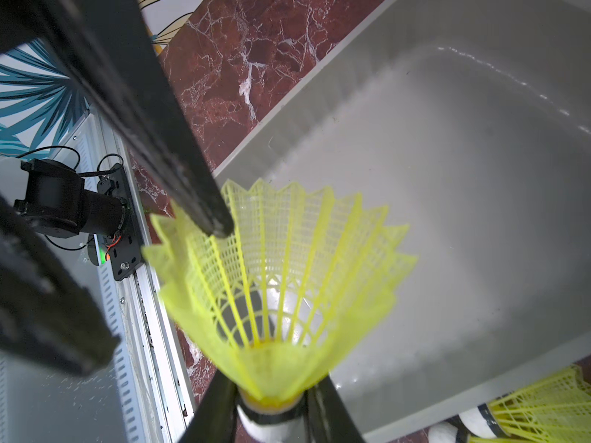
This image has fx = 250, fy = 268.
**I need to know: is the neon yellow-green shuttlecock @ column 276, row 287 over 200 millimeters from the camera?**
Nope

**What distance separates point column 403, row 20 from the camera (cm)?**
23.9

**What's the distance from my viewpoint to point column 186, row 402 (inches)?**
12.0

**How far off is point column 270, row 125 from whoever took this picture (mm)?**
257

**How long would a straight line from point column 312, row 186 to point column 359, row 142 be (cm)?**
6.6

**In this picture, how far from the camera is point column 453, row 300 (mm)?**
223

